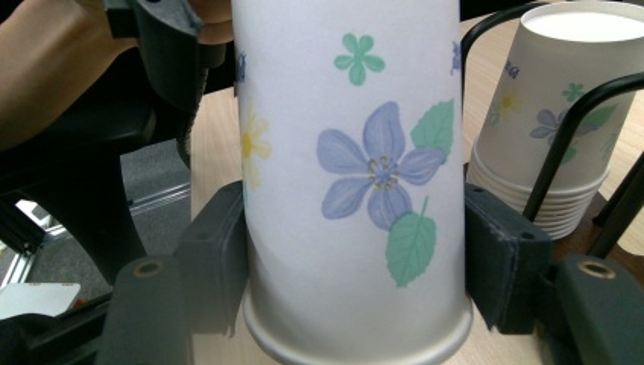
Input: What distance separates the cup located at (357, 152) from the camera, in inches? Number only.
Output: 2.2
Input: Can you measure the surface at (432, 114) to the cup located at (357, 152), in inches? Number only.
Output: 0.6
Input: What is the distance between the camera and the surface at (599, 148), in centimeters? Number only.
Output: 16.3
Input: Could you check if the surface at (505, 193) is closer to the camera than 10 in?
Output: Yes
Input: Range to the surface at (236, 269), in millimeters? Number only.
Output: 67
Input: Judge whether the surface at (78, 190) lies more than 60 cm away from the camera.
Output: No
